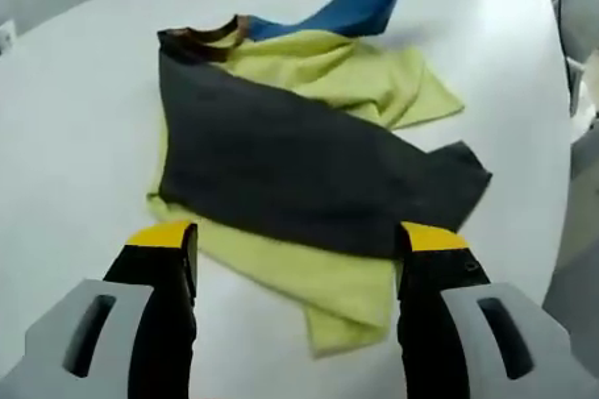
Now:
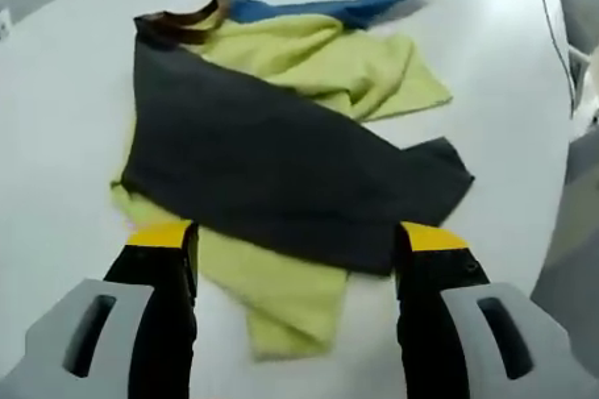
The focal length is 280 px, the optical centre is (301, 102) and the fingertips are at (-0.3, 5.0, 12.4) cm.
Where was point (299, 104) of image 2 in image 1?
[331, 115]
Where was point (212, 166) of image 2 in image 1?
[251, 174]
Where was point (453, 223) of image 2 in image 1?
[475, 217]
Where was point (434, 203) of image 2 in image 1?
[457, 198]
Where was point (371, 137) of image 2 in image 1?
[399, 142]
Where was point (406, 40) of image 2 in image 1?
[416, 55]
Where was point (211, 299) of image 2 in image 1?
[261, 300]
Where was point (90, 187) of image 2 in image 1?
[120, 198]
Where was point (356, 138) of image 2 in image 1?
[382, 143]
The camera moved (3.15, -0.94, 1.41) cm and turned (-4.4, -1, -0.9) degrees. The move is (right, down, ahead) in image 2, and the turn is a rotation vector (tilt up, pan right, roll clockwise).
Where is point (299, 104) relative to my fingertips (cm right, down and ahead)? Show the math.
In image 1: (331, 115)
Lens distortion: small
With the camera's turn undone = (331, 115) rotated by (4.4, 1, 0.9) degrees = (336, 94)
Shift in x = 336 - 299 = 37 px
Pixels from centre = 336 - 301 = 35 px
Depth = (focal length * move right - pixels from centre * move ahead) / shift = (280 * 3.15 - 35 * 1.41) / 37 = (882 - 49.35) / 37 = 832.65 / 37 = 22.5 cm
Right of the camera = (x - centre x) * depth / focal length = (299 - 301) * 22.5 / 280 = -0.2 cm
Down from the camera = (y - centre y) * depth / focal length = (104 - 102) * 22.5 / 280 = 0.2 cm
Offset = (right, down, depth) - fingertips = (-0.2, 0.2, 22.5) - (-0.3, 5.0, 12.4) = (0.1, -4.8, 10.1) cm
Would the fingertips close on that exact spot? no
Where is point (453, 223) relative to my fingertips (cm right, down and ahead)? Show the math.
In image 1: (475, 217)
Lens distortion: too large to triangulate
Depth by eye ≈ 17.0 cm
Right of the camera ≈ 11.1 cm
Down from the camera ≈ 8.9 cm
Offset = (right, down, depth) - fingertips = (11.1, 8.9, 17.0) - (-0.3, 5.0, 12.4) = (11.4, 3.9, 4.6) cm
Would the fingertips close on that exact spot? no
